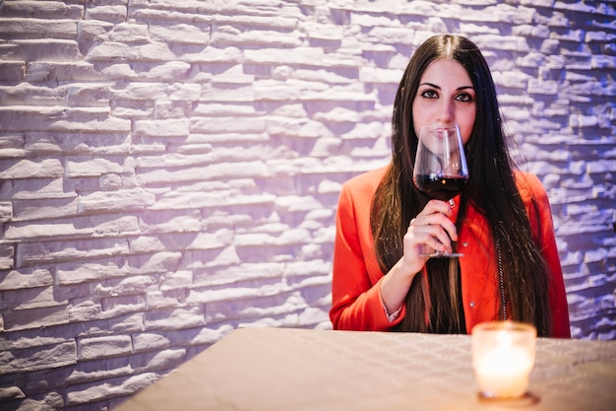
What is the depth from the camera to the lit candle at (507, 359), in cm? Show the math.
Opposite edges: (504, 321), (504, 399)
True span across the view ≈ 10.2 cm
Span in pixels = 399 − 321 = 78 px
Focal length ≈ 560 px
Distance from the camera = focal length × true span / span in pixels = 560 × 10.2 / 78 = 73.2 cm
